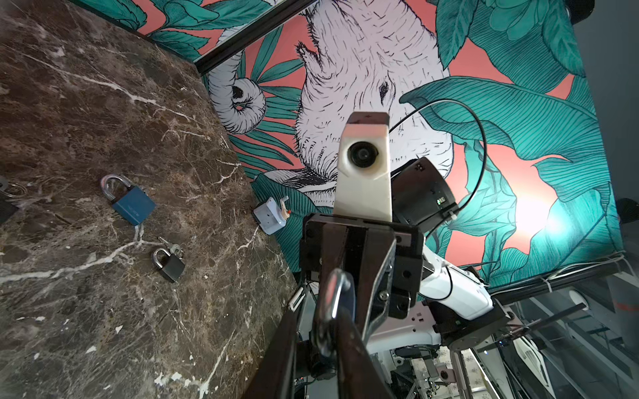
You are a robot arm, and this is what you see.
Question: Give the lateral move that would center the gripper on the dark blue padlock at (x=134, y=205). (in cm)
Answer: 25.0 cm left

Question: How far does the arm still need to advance before the fingertips are even with the dark blue padlock at (x=134, y=205) (cm)?
Answer: 21.8 cm

